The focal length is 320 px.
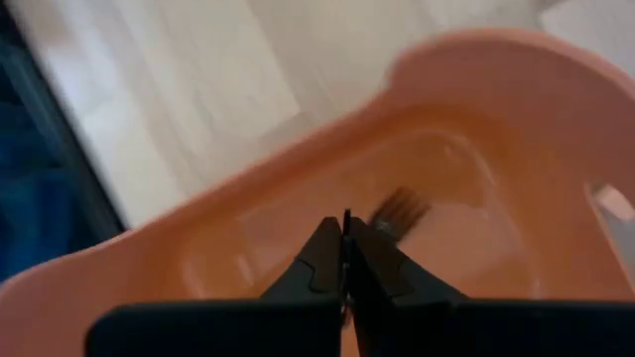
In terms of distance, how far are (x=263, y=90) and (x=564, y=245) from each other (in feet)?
0.695

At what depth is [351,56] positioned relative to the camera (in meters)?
0.213

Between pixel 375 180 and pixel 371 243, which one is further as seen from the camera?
pixel 375 180

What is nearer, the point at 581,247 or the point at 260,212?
the point at 581,247

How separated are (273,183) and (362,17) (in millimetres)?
124

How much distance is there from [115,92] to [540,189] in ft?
1.089

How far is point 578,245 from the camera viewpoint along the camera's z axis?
0.175 m

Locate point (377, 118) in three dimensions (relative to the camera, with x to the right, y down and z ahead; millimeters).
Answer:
(37, -37, 199)

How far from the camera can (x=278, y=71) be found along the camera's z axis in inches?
9.12

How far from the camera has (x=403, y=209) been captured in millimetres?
210

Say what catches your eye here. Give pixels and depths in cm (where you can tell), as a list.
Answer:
- orange bin (466, 118): 18.7 cm
- thin dark utensil (345, 215)

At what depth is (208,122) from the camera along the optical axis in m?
0.258

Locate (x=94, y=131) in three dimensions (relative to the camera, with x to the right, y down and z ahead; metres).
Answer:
(-0.208, -0.045, 0.303)

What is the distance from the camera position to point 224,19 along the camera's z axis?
240 millimetres

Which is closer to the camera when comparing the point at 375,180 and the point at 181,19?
the point at 375,180

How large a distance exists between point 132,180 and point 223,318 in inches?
11.97

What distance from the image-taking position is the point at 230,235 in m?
0.246

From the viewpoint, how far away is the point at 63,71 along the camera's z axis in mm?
306
